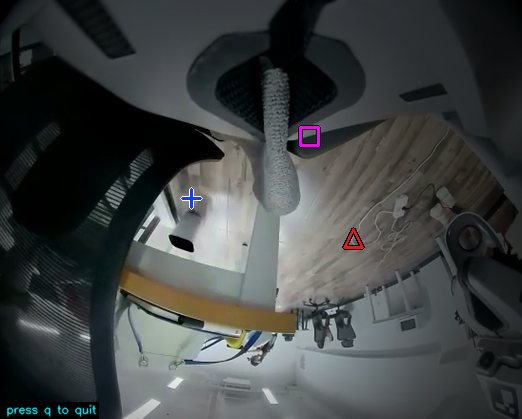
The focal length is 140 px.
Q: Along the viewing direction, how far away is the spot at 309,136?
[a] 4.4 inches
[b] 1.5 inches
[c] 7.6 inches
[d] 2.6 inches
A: a
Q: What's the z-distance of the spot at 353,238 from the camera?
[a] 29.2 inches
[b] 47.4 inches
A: b
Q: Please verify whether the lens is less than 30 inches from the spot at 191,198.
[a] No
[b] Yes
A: a
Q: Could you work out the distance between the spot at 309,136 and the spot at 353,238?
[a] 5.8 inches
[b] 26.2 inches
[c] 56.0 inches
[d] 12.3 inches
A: c
